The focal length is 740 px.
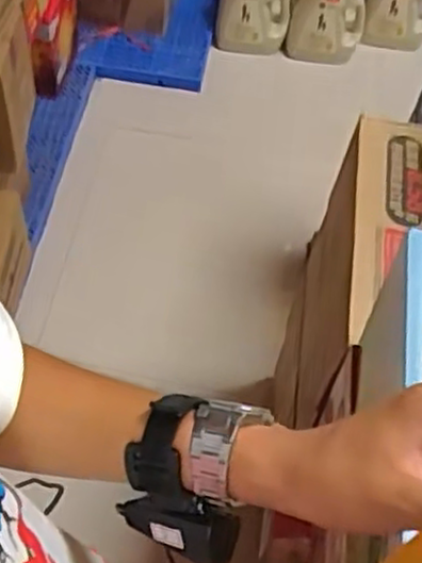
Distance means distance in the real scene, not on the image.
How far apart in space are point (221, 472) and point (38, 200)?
1.834 m

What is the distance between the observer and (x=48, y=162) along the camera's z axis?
86.03 inches

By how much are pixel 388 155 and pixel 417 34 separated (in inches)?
66.61

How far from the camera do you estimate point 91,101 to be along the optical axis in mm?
2355

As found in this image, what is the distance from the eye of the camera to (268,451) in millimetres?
405

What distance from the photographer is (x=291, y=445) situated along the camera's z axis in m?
0.400

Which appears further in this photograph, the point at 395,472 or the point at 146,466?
the point at 146,466

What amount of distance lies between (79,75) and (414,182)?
1.512 meters

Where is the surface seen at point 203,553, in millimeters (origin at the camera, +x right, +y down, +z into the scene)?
(-6, 164, 452)

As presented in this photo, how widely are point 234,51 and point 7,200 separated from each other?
3.511 feet

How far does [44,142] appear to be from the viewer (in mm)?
2206

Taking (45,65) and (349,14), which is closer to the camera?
(45,65)

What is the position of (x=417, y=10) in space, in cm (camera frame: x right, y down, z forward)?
(67.3, -89.9, 252.7)

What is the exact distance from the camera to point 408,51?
263.2 centimetres

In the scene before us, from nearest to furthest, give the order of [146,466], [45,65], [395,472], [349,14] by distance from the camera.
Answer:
[395,472], [146,466], [45,65], [349,14]

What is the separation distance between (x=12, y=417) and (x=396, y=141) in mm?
836

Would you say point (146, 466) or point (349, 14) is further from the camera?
point (349, 14)

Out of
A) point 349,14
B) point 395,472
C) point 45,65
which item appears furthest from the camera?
point 349,14

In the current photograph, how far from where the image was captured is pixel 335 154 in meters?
2.437

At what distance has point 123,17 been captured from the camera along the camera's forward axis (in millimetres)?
2321

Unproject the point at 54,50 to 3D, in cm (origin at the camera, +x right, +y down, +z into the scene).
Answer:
(-45.2, -67.0, 209.6)

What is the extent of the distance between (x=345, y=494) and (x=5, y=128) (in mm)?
1363

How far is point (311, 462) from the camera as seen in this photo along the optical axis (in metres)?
0.389
